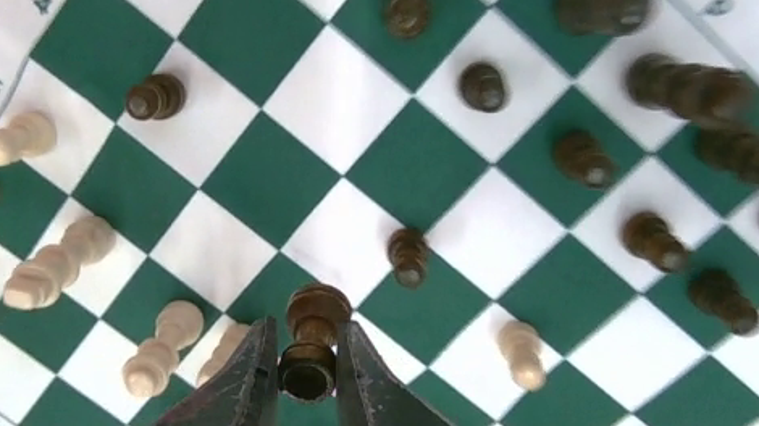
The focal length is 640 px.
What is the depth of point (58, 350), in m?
0.266
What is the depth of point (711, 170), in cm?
21.3
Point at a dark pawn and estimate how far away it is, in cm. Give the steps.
Pixel: (716, 294)
Opposite edges: (697, 276), (753, 332)
Apparent span = sqrt((753 - 697)^2 + (332 - 276)^2) = 79 px
Real span: about 2.7 cm
Distance from the camera = focal length * real span / apparent span = 640 * 2.7 / 79 = 21.9 cm
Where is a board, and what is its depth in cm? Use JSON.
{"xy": [323, 136], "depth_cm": 22.2}
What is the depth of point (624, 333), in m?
0.237
